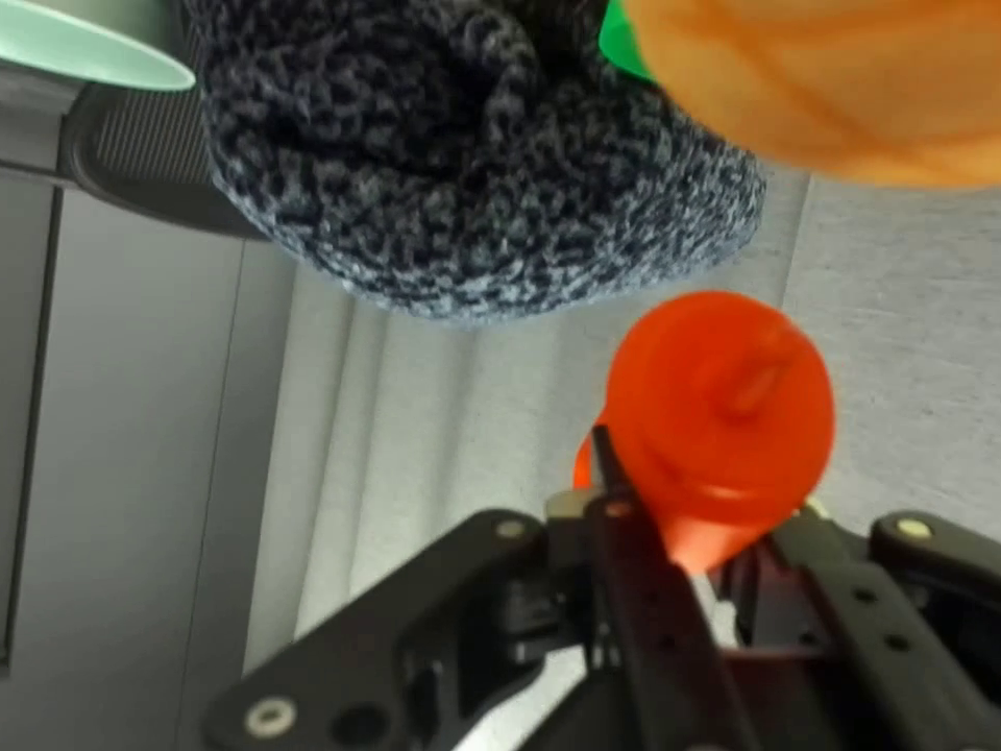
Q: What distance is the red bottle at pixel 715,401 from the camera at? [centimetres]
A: 11.8
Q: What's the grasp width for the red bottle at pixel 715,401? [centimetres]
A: 3.5
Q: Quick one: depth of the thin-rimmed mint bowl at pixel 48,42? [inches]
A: 17.3
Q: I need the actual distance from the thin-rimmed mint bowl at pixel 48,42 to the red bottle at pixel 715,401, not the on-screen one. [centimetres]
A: 48.1
